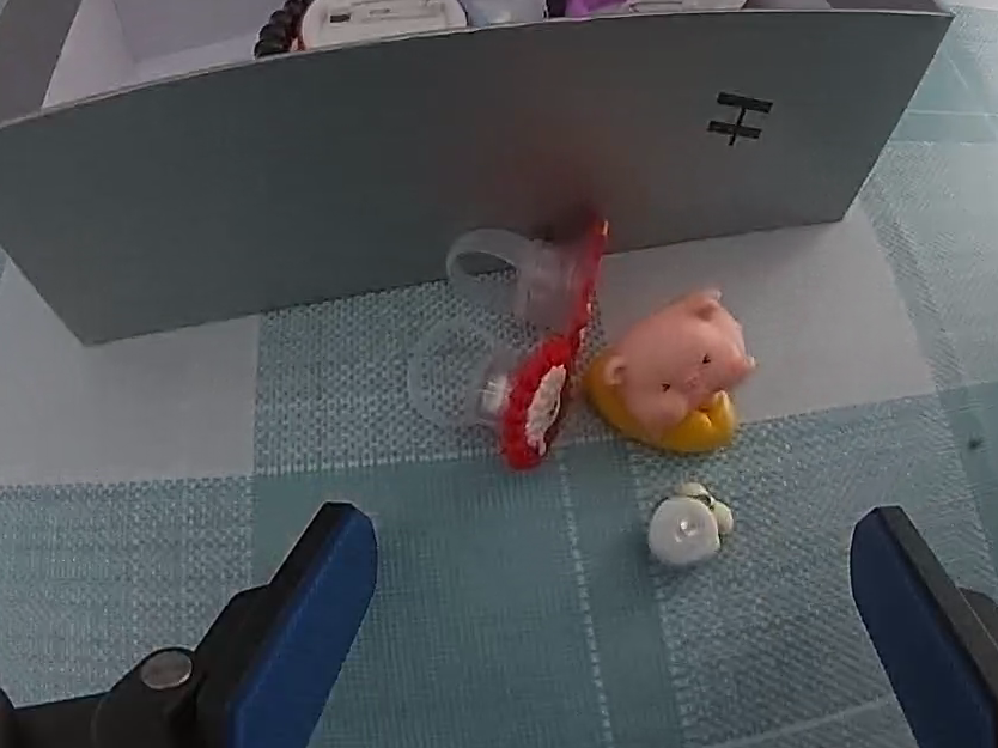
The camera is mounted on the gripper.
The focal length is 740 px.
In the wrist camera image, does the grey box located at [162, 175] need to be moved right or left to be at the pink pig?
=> Right.
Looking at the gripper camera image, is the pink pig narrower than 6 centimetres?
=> Yes.
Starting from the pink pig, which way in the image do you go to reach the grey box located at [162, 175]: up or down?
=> Up.
